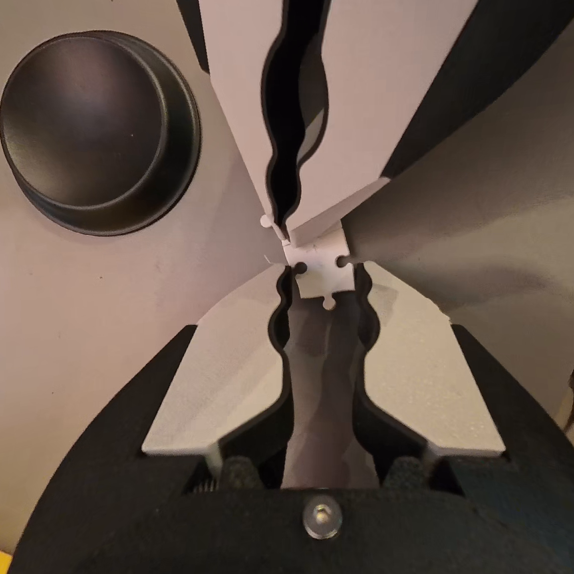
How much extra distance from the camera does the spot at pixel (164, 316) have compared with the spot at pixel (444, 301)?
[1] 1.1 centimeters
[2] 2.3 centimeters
2
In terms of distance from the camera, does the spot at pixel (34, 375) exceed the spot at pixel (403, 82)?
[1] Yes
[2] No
1
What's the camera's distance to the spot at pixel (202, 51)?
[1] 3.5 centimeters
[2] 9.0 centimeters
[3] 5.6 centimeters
2
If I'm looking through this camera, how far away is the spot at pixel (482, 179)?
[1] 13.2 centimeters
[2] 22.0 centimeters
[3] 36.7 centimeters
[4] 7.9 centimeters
1
